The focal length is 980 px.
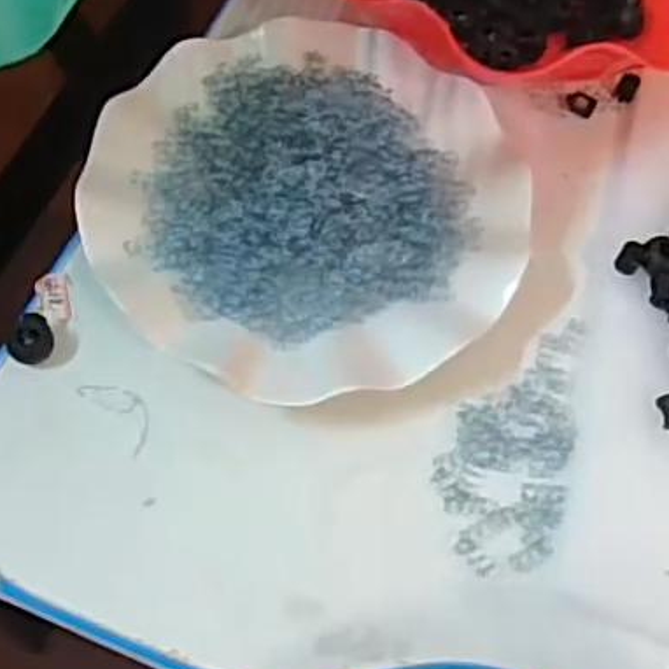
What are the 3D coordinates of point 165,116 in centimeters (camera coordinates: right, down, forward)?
(-7.5, -9.7, 43.0)

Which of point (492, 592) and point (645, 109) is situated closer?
point (492, 592)

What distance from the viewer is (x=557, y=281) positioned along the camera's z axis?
16.63 inches

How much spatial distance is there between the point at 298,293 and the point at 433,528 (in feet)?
0.347

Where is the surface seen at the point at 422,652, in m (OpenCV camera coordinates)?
(0.031, 0.111, 0.350)

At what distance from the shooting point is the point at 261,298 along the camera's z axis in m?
0.393

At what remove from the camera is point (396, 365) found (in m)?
0.380

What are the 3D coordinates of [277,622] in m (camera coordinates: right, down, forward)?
(-0.020, 0.101, 0.350)

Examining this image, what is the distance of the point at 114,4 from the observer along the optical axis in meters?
0.639

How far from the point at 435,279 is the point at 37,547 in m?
0.185

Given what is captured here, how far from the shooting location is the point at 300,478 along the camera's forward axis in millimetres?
374

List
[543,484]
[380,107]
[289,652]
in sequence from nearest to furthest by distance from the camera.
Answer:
[289,652]
[543,484]
[380,107]

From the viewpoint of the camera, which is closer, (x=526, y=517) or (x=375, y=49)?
(x=526, y=517)

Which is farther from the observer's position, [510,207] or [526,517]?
[510,207]

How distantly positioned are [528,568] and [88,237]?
212mm

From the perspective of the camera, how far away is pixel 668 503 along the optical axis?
0.373 metres

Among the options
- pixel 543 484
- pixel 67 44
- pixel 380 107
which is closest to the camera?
pixel 543 484

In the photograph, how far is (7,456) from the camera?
0.368 meters

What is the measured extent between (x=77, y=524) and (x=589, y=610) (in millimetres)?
188

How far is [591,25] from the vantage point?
19.05 inches

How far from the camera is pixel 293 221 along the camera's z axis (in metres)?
0.402

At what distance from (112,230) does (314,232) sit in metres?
0.082

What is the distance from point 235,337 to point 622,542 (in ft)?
0.540
